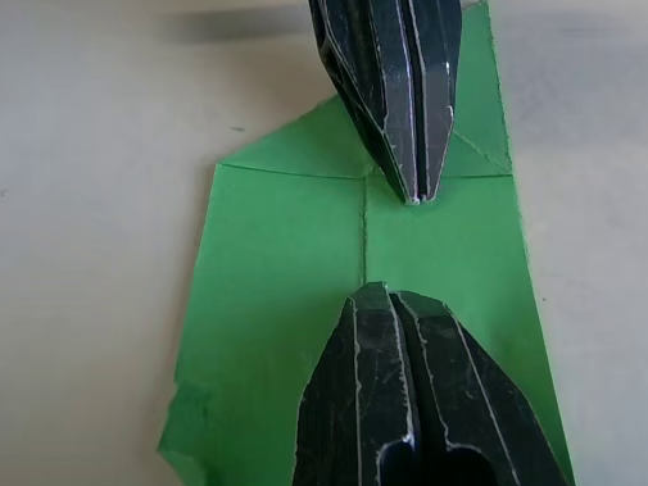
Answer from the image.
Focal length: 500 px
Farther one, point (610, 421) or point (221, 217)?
point (221, 217)

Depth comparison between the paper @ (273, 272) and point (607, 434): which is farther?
paper @ (273, 272)

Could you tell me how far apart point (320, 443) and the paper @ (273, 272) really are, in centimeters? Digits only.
5.3

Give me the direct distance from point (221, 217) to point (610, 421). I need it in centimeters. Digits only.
9.0

